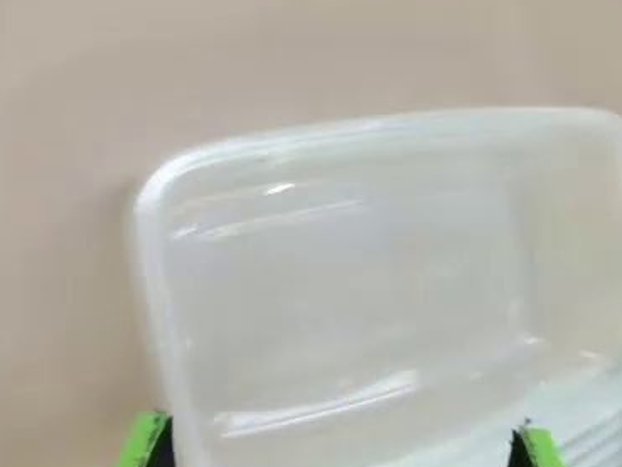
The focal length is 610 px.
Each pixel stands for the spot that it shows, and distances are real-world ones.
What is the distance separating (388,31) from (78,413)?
333mm

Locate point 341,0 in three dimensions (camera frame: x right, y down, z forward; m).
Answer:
(0.021, -0.164, 0.409)

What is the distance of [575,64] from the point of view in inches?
19.45

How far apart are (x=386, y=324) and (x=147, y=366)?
0.167m

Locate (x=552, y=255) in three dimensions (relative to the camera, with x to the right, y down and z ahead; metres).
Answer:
(0.200, 0.016, 0.481)

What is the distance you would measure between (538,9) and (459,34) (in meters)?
0.096

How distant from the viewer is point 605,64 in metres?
0.509

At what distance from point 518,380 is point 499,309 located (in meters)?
0.064

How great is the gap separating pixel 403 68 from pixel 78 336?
0.286 m

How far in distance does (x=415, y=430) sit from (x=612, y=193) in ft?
0.922

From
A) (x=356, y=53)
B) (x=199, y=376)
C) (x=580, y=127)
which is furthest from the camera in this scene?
(x=580, y=127)

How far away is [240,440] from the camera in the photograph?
386 mm

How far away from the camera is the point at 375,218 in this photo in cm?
41.9

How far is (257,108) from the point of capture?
1.273 ft

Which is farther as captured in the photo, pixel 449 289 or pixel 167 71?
pixel 449 289

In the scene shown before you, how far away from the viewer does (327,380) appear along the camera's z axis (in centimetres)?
40.8

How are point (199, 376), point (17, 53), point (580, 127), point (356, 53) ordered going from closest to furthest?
1. point (17, 53)
2. point (199, 376)
3. point (356, 53)
4. point (580, 127)

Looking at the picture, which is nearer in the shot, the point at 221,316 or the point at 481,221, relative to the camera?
the point at 221,316

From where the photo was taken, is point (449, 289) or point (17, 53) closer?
point (17, 53)

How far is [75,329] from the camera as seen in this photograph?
34.8 centimetres

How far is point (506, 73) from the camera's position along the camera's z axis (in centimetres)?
46.3

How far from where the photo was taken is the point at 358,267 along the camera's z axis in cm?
41.5

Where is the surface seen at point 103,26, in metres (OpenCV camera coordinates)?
(-0.127, -0.130, 0.351)
